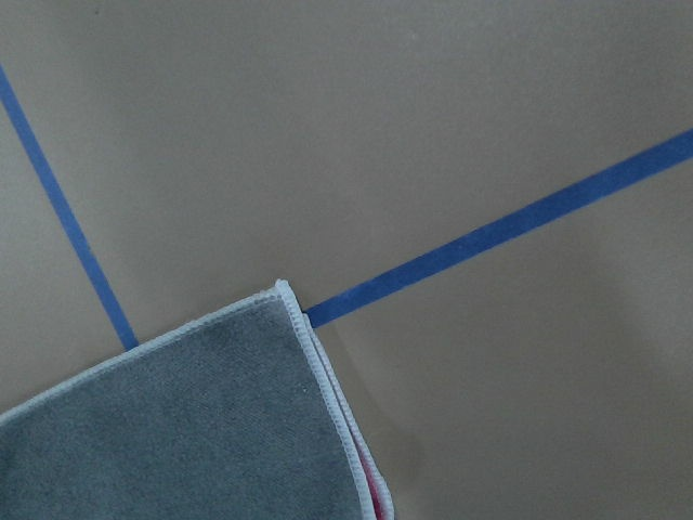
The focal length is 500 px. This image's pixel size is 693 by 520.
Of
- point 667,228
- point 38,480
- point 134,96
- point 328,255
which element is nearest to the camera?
point 667,228

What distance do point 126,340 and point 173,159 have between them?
0.10 metres

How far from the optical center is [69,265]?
0.923 feet

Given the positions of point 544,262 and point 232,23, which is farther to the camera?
point 232,23

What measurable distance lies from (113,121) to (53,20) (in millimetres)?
65

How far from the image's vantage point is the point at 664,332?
0.649 ft

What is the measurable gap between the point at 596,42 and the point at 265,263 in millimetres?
169

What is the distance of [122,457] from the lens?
0.28m

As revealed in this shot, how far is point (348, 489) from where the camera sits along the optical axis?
23.9 centimetres

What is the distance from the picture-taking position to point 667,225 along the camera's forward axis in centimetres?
19.3

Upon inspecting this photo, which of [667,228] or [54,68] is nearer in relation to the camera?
[667,228]

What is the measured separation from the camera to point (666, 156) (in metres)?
0.19

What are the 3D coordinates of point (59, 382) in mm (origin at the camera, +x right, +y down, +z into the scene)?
(-170, 74, 294)

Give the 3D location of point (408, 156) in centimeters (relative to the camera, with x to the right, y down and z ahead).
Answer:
(2.7, -4.5, 21.8)

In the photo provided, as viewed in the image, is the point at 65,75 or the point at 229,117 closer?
the point at 229,117

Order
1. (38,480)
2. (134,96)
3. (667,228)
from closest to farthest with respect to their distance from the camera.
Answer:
(667,228)
(134,96)
(38,480)

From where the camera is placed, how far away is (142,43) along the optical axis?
25.1 cm

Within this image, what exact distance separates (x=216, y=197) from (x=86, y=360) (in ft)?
0.42

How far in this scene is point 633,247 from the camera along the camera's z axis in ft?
0.65

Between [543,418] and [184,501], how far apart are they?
190mm

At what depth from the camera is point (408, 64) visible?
214 millimetres

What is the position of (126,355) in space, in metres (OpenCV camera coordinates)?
(-0.119, 0.053, 0.270)

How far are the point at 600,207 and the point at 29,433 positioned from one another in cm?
33.5
